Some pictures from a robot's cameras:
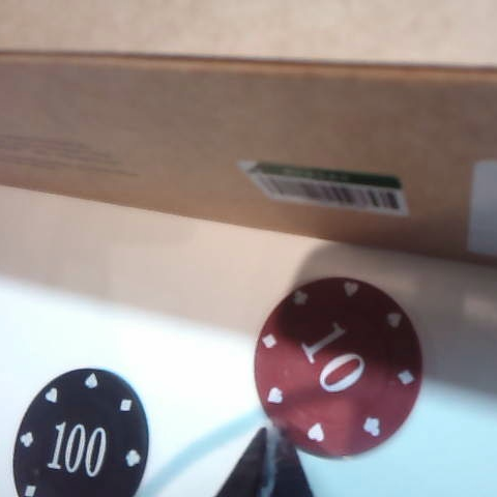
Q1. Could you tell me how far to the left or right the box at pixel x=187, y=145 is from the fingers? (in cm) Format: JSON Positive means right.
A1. {"right_cm": -1.2}

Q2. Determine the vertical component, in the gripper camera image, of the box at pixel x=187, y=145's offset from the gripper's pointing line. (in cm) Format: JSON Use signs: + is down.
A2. {"down_cm": -5.6}

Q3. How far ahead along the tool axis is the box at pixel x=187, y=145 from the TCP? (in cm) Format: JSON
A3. {"value_cm": 1.1}

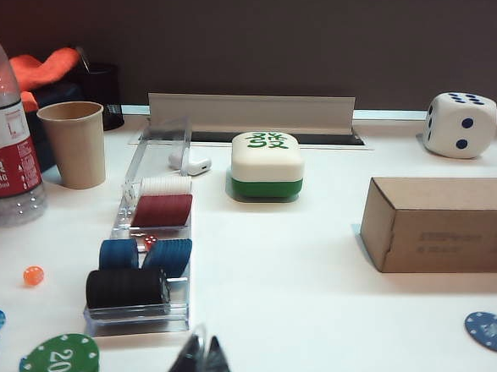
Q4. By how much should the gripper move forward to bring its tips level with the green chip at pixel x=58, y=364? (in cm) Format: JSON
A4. {"value_cm": 6.8}

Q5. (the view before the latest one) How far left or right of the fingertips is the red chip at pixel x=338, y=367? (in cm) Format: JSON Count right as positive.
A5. {"right_cm": 1.3}

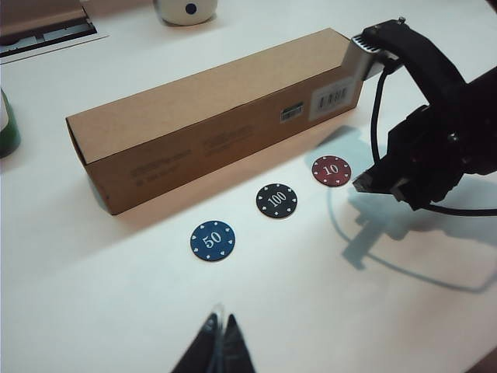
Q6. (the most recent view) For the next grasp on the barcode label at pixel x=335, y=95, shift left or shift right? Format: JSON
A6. {"value": "right"}

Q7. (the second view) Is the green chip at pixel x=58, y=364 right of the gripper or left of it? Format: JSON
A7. {"value": "left"}

